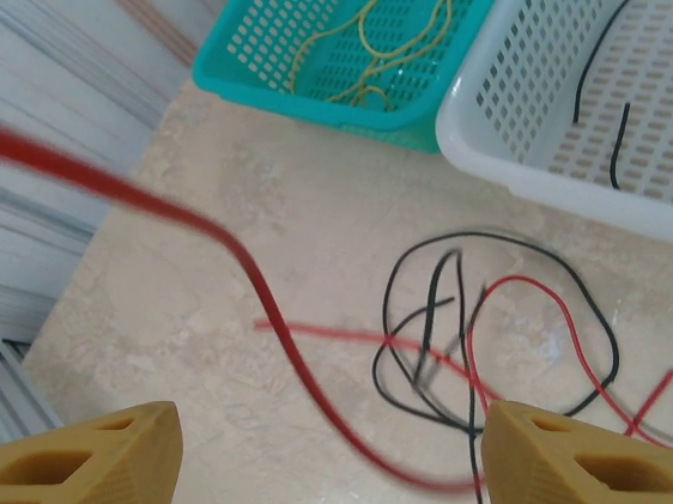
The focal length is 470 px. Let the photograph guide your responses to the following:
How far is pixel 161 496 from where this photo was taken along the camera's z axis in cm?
8.5

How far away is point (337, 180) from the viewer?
0.446m

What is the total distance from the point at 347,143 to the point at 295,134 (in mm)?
68

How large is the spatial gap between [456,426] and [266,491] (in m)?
0.165

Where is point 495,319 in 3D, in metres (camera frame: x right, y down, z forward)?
(0.113, 0.048, 0.338)

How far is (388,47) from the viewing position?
18.12 inches

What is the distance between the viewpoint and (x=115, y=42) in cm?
60.5

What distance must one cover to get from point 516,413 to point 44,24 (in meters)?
0.656

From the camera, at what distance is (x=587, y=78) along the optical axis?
356 millimetres

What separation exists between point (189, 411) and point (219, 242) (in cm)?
16.9

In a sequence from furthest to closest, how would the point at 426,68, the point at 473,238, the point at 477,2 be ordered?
1. the point at 426,68
2. the point at 473,238
3. the point at 477,2

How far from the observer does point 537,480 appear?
0.235ft

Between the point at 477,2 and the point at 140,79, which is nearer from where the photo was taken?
the point at 477,2

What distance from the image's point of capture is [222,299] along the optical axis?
0.464 metres

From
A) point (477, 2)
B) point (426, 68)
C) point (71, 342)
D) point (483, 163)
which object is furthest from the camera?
point (71, 342)

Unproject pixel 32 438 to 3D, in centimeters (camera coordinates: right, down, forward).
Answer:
(-4.9, 3.0, 7.4)

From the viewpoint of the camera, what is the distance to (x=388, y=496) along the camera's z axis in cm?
33.2

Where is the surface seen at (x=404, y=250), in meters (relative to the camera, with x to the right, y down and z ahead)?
(0.055, -0.001, 0.389)

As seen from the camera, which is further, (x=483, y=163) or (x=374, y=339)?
(x=374, y=339)

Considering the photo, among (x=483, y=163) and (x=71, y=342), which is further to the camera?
(x=71, y=342)

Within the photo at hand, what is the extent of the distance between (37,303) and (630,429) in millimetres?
694

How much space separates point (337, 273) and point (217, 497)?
0.707 ft

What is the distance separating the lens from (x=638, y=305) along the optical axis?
29.9 centimetres
